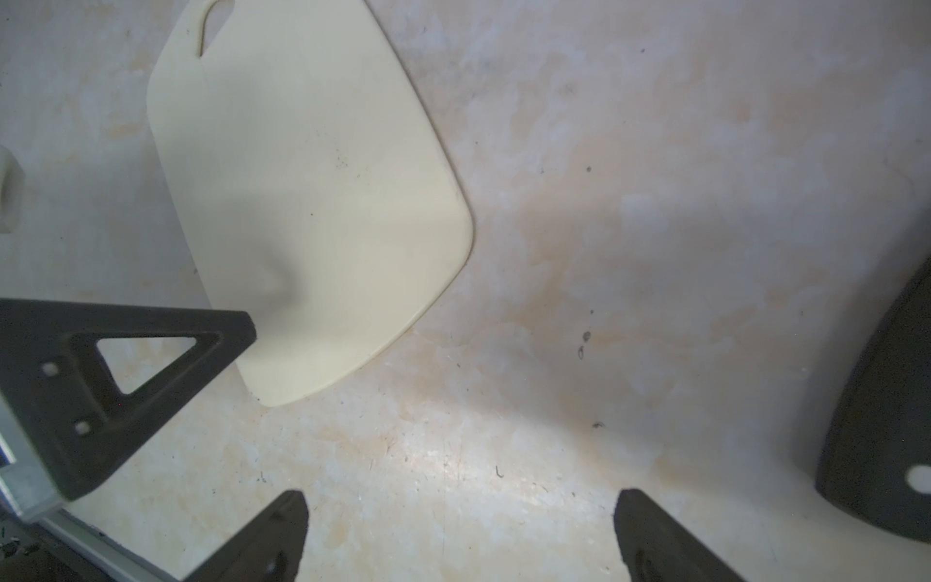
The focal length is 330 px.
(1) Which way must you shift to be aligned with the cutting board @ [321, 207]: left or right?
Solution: left
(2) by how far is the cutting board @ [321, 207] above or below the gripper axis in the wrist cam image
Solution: up 0.05 m
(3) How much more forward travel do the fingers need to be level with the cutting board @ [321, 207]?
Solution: 0.13 m
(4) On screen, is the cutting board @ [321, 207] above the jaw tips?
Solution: yes
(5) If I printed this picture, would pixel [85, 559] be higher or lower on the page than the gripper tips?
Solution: lower
